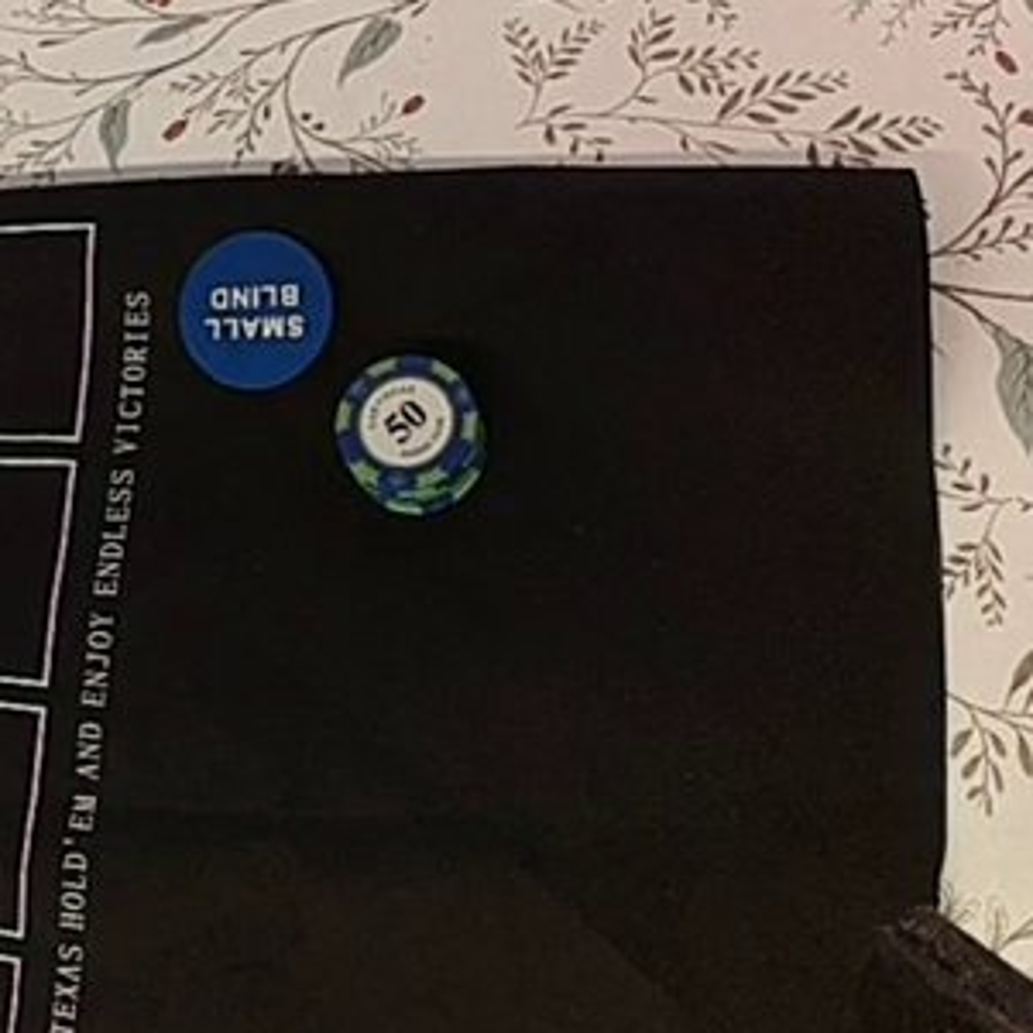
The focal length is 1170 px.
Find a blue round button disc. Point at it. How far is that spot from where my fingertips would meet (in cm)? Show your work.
Where the fingertips would meet: at (371, 1004), depth: about 9.3 cm
Blue round button disc: at (255, 293), depth: about 35.5 cm
Ahead = object depth - fingertip depth = 35.5 - 9.3 = 26.2 cm
Right of the fingertips: about -3.2 cm
Down from the fingertips: about -8.7 cm
Total distance = sqrt(ahead^2 + right^2 + down^2) = sqrt(26.2^2 + (-3.2)^2 + (-8.7)^2) = 27.8 cm
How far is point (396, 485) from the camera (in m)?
0.324
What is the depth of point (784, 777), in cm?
28.6
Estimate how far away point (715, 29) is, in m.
0.374
